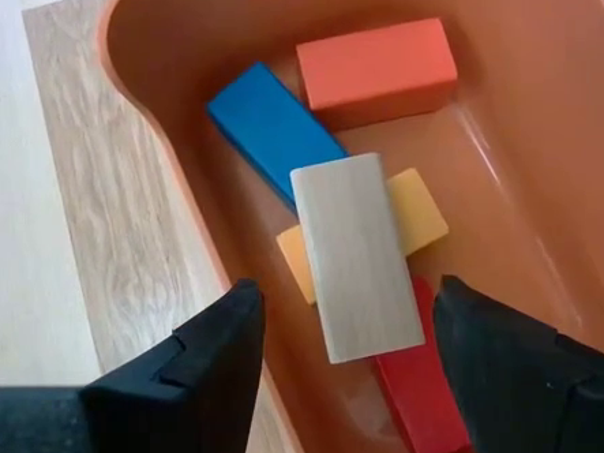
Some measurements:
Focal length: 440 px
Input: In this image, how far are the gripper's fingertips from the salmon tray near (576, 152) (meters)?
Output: I'd put it at 0.108 meters.
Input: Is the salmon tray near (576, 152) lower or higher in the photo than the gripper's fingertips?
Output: The salmon tray near (576, 152) is higher in the photo.
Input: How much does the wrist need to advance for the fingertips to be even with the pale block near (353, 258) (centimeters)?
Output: Estimated 2.6 centimeters.
